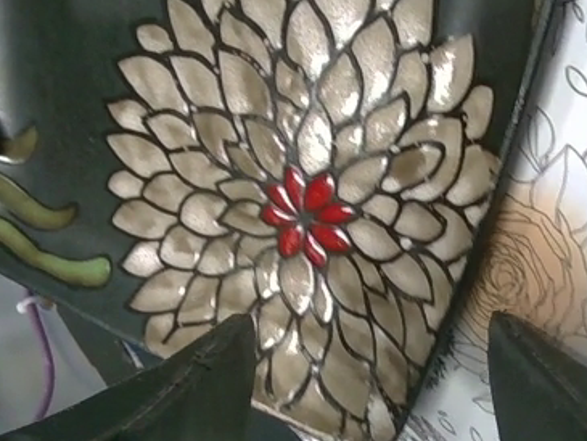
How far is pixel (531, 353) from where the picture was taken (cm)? Pixel (531, 353) sits about 10.8 centimeters away.
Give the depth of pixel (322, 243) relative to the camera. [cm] 16.9 centimeters or so.
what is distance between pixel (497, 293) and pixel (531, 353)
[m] 0.039 meters or so.
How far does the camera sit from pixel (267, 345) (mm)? Somewhere near 186 millimeters.
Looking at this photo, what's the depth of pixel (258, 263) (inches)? It's about 7.4 inches away.
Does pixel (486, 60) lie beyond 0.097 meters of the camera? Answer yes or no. yes
